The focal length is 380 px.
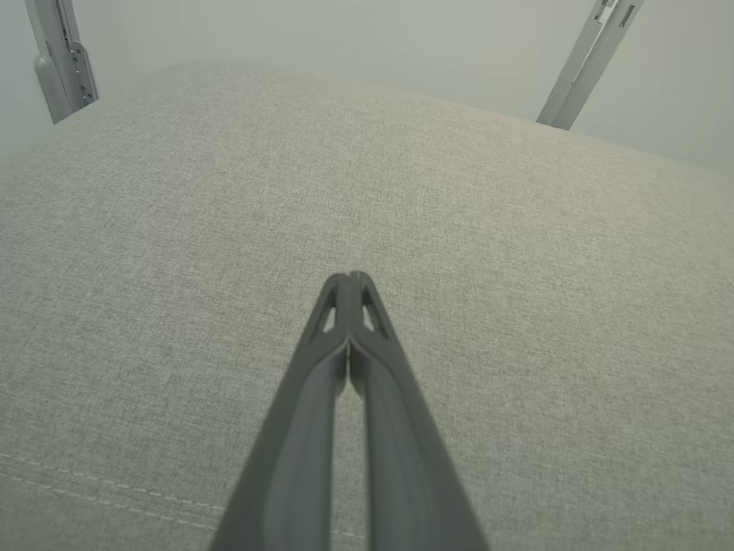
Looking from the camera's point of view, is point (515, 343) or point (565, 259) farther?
point (565, 259)

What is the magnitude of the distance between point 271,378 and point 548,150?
1.169 ft

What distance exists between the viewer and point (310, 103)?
358mm

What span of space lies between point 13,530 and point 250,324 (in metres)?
0.126

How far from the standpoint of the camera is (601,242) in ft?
0.915

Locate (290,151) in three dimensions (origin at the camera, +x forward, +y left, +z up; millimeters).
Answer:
(285, 60, 98)

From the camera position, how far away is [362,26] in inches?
26.16

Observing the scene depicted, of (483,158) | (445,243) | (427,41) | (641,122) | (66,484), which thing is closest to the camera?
(66,484)

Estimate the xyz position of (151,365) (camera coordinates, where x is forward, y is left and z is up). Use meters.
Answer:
(0.162, 0.098, -0.041)

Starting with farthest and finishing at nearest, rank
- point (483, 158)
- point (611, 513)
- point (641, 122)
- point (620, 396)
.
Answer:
point (641, 122) > point (483, 158) > point (620, 396) > point (611, 513)

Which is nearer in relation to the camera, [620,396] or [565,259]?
[620,396]

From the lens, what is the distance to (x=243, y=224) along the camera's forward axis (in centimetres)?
22.1

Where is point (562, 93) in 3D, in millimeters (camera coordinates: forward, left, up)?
(728, -376, 351)

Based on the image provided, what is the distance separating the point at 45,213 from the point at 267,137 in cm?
16.3

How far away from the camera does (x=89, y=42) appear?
696mm

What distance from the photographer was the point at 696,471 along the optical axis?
0.187 metres

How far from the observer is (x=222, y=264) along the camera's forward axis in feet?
0.655

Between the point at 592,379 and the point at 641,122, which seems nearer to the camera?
the point at 592,379

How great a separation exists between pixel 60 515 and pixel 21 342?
0.252 ft

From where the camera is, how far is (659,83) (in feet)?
2.297

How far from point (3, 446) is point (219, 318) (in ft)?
0.329

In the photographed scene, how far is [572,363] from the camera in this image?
207 millimetres

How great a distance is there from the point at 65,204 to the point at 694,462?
370 mm
